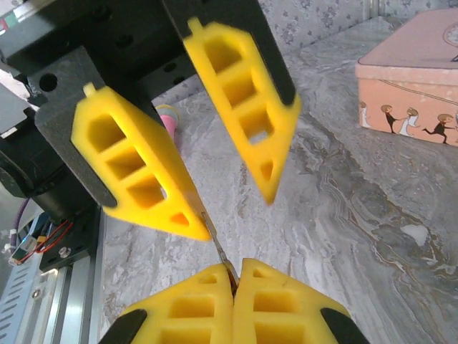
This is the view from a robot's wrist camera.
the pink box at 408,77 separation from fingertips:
29.7 cm
